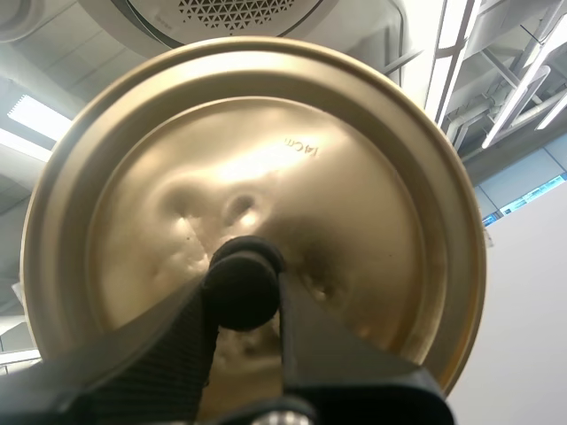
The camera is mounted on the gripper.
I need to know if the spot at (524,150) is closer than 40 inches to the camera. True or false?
False.

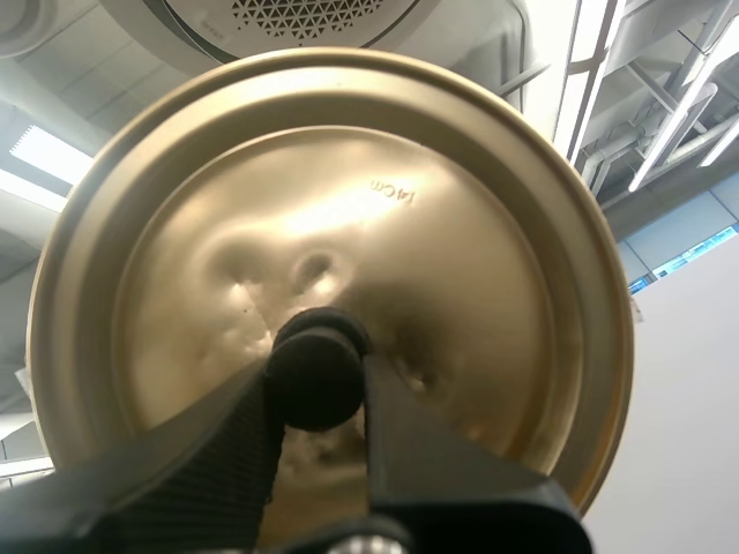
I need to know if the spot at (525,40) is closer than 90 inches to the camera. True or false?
True.

